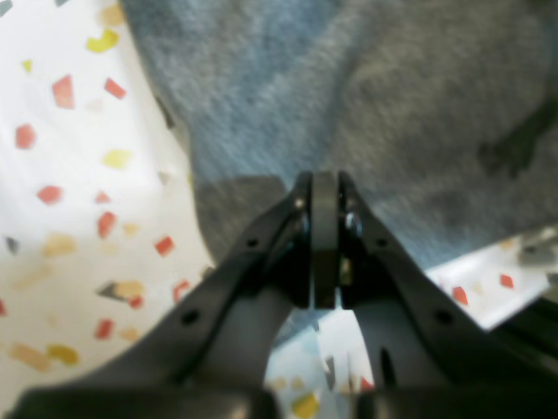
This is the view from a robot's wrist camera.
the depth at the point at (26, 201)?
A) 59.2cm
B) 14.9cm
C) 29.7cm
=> B)
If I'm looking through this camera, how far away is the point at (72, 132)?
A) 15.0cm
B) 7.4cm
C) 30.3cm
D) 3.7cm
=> A)
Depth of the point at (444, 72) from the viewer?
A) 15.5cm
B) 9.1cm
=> A)
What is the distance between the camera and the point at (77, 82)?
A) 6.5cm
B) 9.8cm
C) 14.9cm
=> C)
